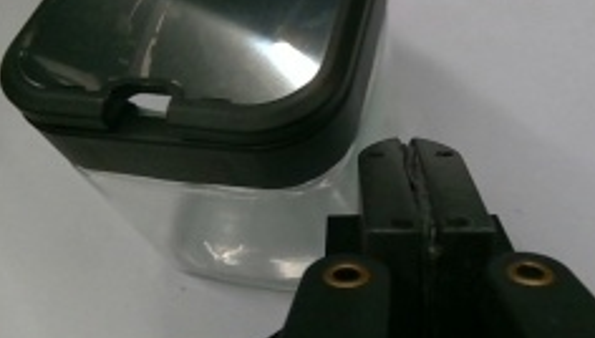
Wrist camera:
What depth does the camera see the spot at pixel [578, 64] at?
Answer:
0.201 m.
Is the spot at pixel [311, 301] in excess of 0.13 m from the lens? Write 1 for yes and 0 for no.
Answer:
0
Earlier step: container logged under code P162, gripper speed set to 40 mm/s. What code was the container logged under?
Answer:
Code P162
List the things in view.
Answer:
A clear container with a dark-rimmed lid, a black gripper and a pale surface.
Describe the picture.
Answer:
A black gripper is next to a clear container with a dark-rimmed, see-through lid on a pale surface.
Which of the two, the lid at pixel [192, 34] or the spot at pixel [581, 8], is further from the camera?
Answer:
The spot at pixel [581, 8].
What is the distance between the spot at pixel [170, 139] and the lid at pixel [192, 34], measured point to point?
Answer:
0.025 m.
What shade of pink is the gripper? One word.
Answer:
Black
